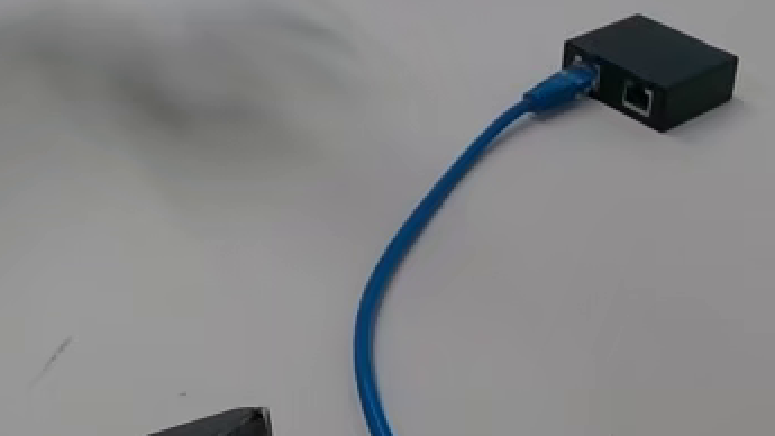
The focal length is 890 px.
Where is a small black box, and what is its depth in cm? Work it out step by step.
Location: (663, 77)
Endpoints: (573, 40), (724, 104)
Apparent span = √((724 − 573)² + (104 − 40)²) = 164 px
True span ≈ 6.4 cm
Distance = focal length × true span ÷ apparent span = 890 × 6.4 ÷ 164 = 34.7 cm
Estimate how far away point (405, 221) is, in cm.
28.4
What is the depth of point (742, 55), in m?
0.380
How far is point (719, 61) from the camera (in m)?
0.334
